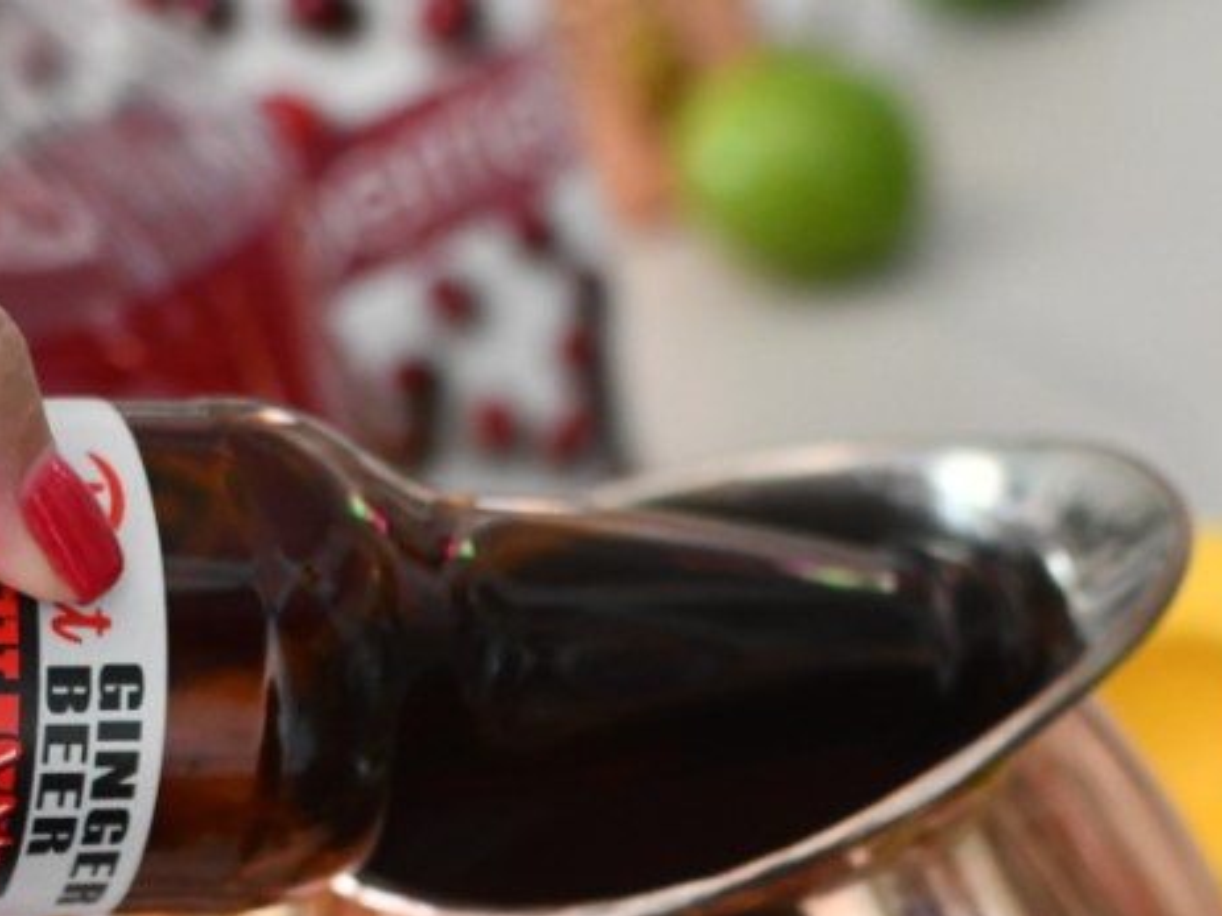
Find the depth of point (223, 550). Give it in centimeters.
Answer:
about 55.6 centimeters
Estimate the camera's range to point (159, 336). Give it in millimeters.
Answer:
about 785 millimeters
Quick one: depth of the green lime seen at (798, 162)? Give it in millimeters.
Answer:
about 1055 millimeters
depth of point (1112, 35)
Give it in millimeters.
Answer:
about 1164 millimeters
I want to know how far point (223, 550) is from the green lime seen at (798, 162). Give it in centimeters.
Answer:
about 52.0 centimeters
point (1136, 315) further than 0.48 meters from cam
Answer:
yes
